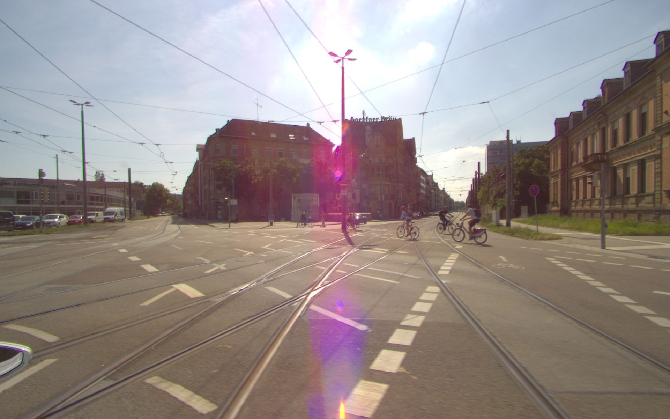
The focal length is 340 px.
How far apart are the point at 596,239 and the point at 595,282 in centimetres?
1398

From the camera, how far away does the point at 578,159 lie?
4170cm

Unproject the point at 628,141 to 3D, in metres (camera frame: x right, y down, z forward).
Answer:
(25.19, -6.17, 29.42)

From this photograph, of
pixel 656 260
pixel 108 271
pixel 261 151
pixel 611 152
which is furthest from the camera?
pixel 261 151

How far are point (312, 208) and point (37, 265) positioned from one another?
4152 centimetres

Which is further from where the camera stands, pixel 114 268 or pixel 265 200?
pixel 265 200

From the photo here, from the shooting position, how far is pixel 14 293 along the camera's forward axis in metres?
6.68

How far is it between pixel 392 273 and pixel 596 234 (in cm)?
1956

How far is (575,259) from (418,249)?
17.6 ft

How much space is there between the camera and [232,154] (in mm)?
65749

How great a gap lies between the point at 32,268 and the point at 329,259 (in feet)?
28.2

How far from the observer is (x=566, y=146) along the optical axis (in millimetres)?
44944

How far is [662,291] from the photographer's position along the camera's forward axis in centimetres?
688

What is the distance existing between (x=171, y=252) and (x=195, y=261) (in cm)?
282

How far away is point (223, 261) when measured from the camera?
11.0 m

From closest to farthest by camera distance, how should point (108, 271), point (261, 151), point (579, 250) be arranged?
point (108, 271), point (579, 250), point (261, 151)

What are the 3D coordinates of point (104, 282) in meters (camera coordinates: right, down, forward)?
(-5.17, 1.44, 7.66)

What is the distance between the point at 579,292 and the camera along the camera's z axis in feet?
21.8

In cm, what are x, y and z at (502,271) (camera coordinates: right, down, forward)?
(427, 137, 875)

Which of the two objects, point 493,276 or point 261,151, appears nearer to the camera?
point 493,276

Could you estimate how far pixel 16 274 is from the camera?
28.7 feet

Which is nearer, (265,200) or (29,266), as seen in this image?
(29,266)

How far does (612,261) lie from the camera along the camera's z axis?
451 inches
